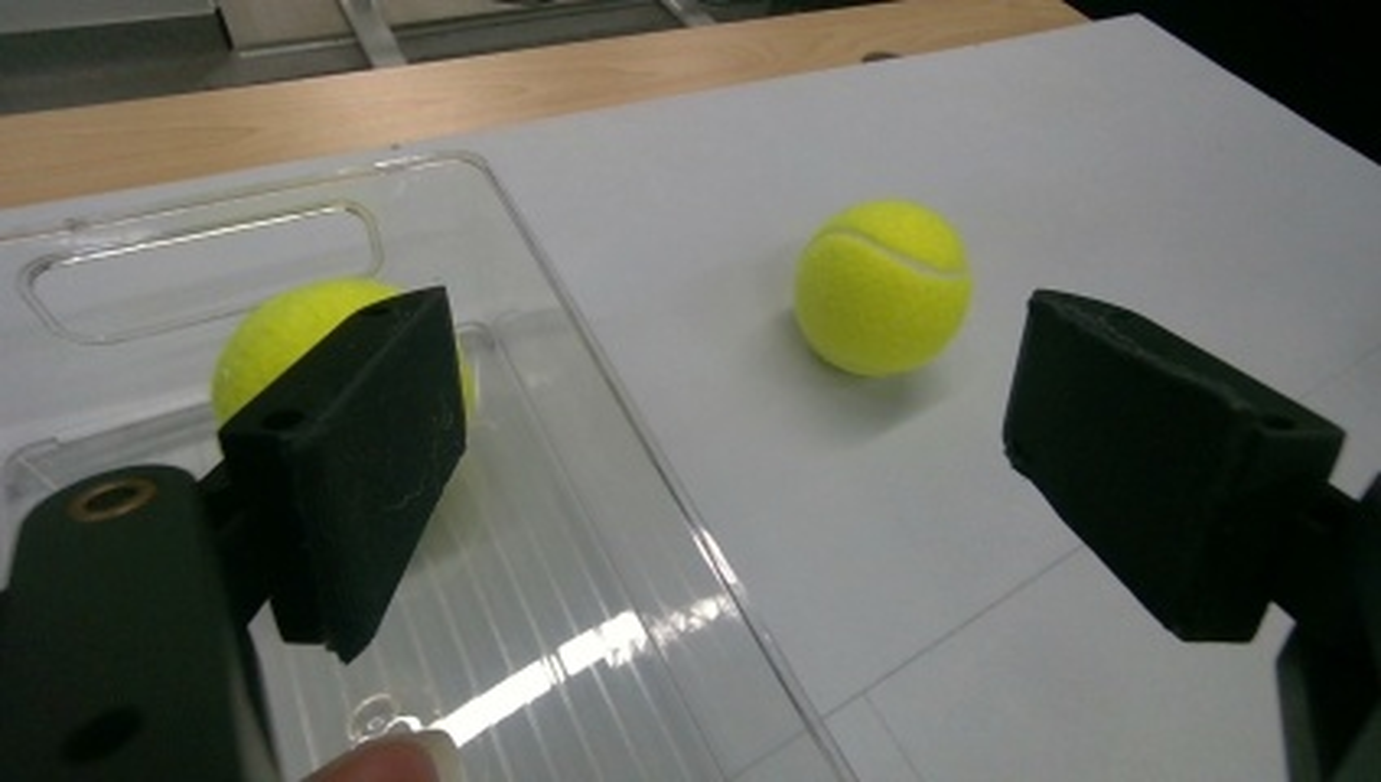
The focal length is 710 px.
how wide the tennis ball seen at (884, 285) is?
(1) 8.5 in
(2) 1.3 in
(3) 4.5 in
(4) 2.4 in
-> 4
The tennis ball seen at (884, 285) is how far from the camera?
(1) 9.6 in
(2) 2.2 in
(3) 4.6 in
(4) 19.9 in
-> 1
